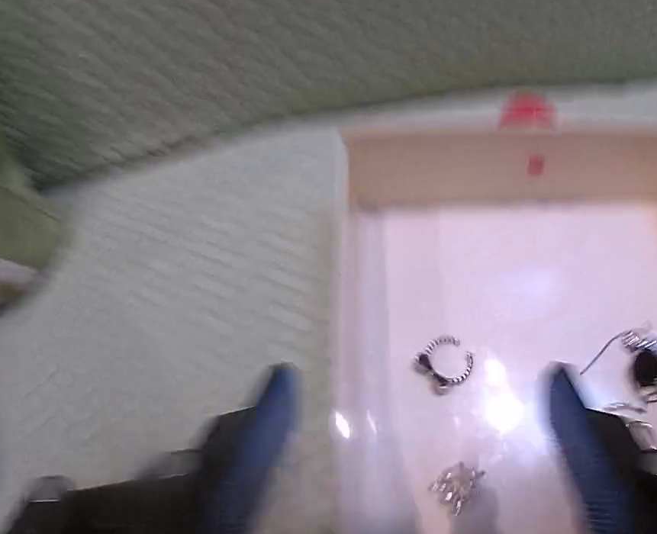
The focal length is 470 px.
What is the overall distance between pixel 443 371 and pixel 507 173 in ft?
0.309

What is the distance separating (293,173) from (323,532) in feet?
0.589

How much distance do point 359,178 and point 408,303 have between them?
61 mm

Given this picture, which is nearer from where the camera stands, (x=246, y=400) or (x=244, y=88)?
(x=246, y=400)

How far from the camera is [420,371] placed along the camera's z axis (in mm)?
193

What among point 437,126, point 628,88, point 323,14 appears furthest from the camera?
point 628,88

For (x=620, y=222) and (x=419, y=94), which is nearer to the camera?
(x=620, y=222)

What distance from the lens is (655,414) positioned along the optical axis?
16.2cm

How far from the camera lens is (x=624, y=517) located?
0.060 m

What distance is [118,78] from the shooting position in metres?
0.242

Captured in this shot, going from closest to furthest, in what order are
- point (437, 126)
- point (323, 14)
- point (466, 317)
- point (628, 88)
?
point (437, 126)
point (466, 317)
point (323, 14)
point (628, 88)

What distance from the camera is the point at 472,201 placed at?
8.69 inches

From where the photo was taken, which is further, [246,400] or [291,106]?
[291,106]

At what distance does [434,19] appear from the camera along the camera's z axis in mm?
225

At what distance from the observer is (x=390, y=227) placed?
22.6cm

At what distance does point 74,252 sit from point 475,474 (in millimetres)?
251

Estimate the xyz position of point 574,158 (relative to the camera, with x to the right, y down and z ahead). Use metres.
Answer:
(0.110, -0.049, 0.186)

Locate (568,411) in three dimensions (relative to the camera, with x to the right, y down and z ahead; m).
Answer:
(0.053, 0.034, 0.093)

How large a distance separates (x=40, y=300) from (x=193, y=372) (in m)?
0.123

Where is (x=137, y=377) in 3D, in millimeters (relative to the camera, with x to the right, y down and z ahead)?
(-96, 54, 215)

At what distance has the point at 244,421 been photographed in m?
0.100

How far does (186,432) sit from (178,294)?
2.76 inches

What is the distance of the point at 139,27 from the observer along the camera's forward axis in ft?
0.724
